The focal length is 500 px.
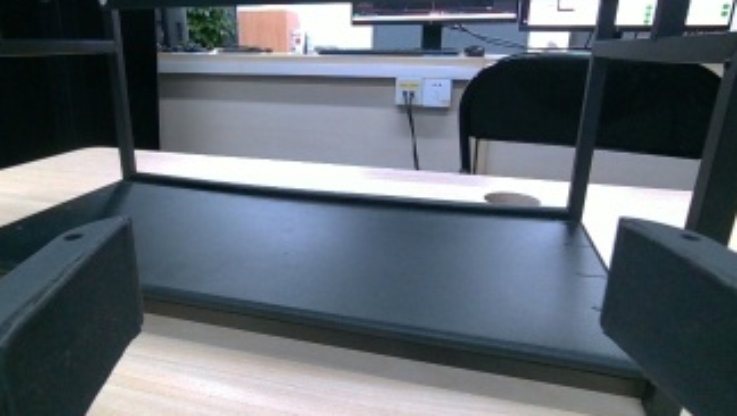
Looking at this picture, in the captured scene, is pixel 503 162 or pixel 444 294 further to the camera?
pixel 503 162

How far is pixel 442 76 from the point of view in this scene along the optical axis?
5.128ft

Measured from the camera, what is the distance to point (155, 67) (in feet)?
4.783

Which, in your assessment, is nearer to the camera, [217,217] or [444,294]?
[444,294]

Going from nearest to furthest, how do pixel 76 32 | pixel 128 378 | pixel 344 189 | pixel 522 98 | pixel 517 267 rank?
pixel 128 378, pixel 517 267, pixel 344 189, pixel 522 98, pixel 76 32

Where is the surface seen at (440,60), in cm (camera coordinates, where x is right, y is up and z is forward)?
(21.9, 46.1, 156.0)

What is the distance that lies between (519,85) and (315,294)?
76.3 cm

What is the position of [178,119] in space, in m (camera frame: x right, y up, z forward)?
(-0.725, 0.338, 1.822)

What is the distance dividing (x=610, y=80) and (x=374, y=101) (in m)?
0.856

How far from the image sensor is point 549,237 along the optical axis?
376 mm

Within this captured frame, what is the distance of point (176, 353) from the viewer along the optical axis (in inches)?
9.45

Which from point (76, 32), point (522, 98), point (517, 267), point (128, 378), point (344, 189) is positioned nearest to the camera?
point (128, 378)

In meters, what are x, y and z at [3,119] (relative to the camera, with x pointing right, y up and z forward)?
(-1.070, 0.260, 1.347)

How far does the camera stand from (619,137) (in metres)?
0.946

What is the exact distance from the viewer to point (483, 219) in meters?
0.411

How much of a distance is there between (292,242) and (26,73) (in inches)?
59.34

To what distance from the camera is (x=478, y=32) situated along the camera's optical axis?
1.949 meters

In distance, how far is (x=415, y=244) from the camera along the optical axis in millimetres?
349

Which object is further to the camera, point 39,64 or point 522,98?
point 39,64

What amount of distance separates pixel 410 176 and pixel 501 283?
1.015ft

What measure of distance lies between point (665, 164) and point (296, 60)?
3.810 ft

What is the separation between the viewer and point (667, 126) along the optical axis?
0.916m

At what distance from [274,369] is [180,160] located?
0.492 meters
